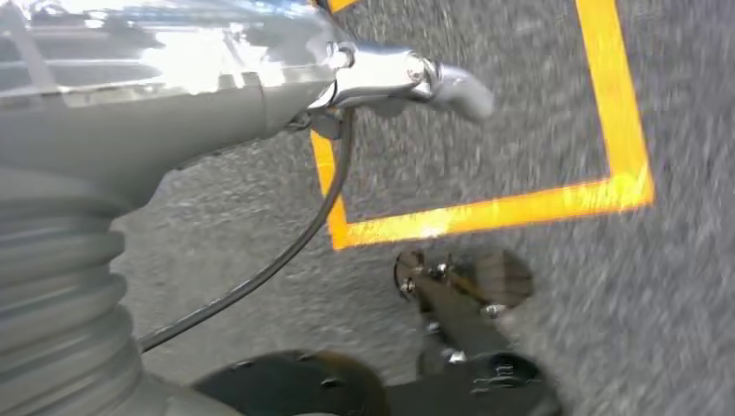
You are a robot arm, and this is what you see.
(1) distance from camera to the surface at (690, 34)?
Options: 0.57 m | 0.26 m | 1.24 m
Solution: 0.26 m
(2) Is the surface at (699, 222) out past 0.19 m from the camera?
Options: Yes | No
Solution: Yes
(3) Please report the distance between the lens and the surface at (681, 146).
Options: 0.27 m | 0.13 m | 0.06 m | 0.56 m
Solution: 0.27 m
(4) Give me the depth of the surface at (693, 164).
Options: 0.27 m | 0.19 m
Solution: 0.27 m
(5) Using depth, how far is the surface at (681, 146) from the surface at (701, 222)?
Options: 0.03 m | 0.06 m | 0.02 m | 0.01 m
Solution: 0.06 m
